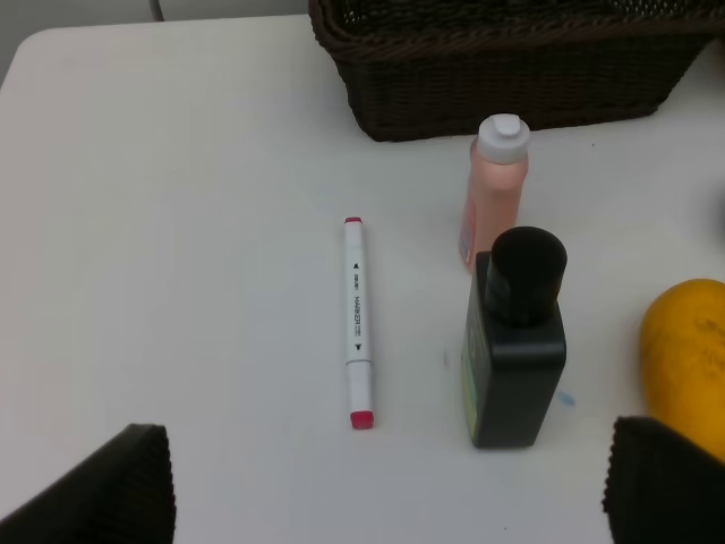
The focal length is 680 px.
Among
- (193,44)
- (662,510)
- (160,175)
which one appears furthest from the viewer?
(193,44)

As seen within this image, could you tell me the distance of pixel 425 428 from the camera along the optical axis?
389 millimetres

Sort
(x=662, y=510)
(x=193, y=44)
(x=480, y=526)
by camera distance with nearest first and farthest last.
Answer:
(x=662, y=510)
(x=480, y=526)
(x=193, y=44)

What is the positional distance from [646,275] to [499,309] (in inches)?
7.72

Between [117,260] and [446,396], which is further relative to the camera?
[117,260]

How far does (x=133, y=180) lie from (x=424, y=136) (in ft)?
0.725

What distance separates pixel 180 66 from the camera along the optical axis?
59.3 cm

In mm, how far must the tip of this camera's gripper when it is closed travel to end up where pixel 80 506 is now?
52

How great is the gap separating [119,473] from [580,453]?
324 millimetres

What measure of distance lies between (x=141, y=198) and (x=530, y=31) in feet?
0.959

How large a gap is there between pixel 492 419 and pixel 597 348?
0.111m

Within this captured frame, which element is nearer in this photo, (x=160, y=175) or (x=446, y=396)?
(x=446, y=396)

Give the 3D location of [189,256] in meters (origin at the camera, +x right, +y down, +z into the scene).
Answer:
(-0.121, -0.014, 0.467)

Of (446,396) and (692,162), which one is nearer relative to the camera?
(446,396)

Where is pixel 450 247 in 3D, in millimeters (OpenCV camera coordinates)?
(56, -20, 468)

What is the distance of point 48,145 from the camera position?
53.5 centimetres

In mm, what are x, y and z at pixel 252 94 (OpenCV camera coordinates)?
(-96, -151, 569)

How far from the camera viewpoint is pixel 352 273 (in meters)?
0.438

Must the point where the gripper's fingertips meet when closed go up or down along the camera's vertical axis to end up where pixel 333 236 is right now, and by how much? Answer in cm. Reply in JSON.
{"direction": "up", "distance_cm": 5.8}

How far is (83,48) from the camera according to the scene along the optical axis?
0.611 metres

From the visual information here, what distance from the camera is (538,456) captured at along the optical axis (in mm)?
378

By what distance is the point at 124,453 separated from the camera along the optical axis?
10.5 centimetres

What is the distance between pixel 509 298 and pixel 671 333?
12.8 cm

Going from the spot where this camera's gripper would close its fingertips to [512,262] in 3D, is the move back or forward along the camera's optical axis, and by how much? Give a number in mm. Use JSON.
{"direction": "forward", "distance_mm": 160}

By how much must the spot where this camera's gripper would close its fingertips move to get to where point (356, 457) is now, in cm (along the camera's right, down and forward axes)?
(-1.0, 6.9, 25.6)

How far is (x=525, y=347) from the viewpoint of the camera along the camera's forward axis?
0.984 feet

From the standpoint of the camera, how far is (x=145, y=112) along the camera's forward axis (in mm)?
558
